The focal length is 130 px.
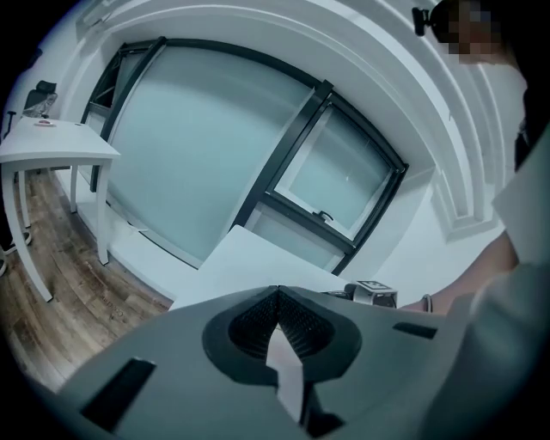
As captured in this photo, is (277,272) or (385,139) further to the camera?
(385,139)

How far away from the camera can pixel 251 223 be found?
908 mm

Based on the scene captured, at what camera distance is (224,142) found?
73.2 centimetres

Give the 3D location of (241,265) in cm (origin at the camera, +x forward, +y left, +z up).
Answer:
(33.8, 9.6, -12.2)

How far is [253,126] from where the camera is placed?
2.351ft

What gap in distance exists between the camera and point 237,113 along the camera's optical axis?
2.239 ft

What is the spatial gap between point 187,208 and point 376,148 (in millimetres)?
1477

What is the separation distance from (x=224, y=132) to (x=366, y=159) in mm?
1018

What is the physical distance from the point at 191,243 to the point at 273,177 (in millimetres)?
820

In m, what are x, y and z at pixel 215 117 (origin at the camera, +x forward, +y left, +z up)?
(0.675, 0.402, 0.684)

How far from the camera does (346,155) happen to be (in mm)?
795

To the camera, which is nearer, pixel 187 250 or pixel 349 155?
pixel 349 155

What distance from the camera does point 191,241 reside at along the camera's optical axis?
0.92 meters

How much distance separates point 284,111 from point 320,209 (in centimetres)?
71.6

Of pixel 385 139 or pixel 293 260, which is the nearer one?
pixel 293 260

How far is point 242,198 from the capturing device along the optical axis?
845 mm

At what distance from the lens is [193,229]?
89.2cm

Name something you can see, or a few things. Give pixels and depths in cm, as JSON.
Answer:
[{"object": "table", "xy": [249, 257], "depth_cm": 39.5}]
